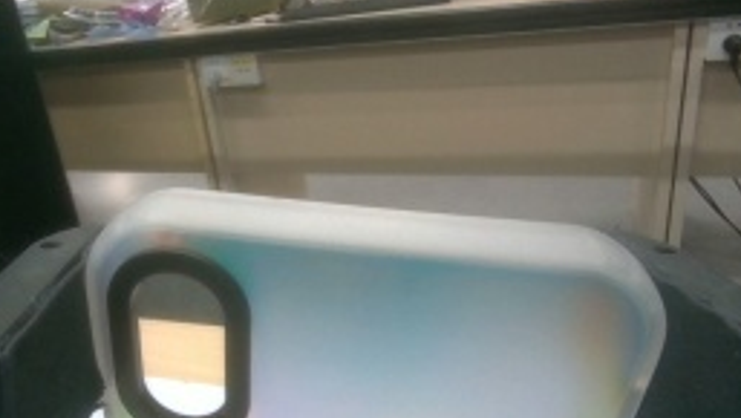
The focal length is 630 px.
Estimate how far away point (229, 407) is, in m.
0.086
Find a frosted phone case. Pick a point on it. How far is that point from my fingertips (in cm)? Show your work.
Where the fingertips would meet: at (338, 253), depth: about 11.2 cm
Frosted phone case: at (442, 341), depth: about 7.8 cm
Ahead = object depth - fingertip depth = 7.8 - 11.2 = -3.4 cm
Right of the fingertips: about 1.0 cm
Down from the fingertips: about 0.9 cm
Straight-line distance = sqrt(ahead^2 + right^2 + down^2) = sqrt((-3.4)^2 + 1.0^2 + 0.9^2) = 3.7 cm
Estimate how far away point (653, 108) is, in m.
1.423
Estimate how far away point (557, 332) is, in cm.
7.6
